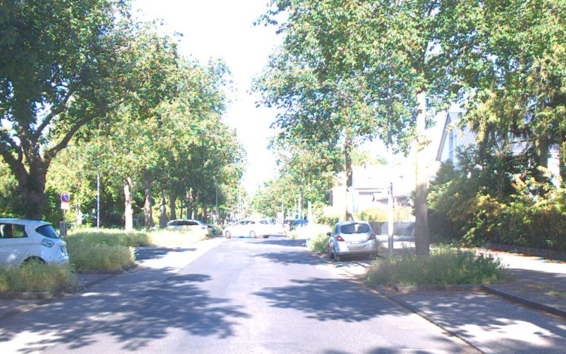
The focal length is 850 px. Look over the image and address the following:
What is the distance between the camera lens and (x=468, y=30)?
21687mm

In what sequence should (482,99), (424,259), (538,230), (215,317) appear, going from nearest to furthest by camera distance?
(215,317), (424,259), (482,99), (538,230)

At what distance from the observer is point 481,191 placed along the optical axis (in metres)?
37.4

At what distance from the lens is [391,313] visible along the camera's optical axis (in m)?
14.5

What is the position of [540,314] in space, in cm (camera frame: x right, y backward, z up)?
(418, -1367, -212)

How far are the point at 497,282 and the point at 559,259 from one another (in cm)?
866

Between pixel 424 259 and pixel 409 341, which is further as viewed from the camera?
pixel 424 259

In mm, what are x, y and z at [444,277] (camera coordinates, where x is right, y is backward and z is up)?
(3620, -19008, -2135)

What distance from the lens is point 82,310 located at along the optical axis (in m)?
15.2

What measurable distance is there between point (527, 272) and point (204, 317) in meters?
10.3

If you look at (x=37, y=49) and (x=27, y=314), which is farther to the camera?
(x=37, y=49)

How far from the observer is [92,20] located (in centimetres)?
2210

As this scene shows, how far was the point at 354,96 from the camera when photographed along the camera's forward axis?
38.0 m

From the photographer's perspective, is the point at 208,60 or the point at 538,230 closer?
the point at 538,230

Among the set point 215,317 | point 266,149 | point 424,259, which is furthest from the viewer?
point 266,149

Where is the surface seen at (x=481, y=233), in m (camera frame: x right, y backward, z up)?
(8.81, -37.59, -2.41)

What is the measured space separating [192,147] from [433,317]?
45.6 metres

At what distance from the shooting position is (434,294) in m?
17.7

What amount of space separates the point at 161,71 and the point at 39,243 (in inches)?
390

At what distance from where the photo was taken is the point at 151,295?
17.8m

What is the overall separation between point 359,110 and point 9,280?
2124 cm

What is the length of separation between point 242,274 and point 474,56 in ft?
27.0

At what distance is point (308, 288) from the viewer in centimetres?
1923
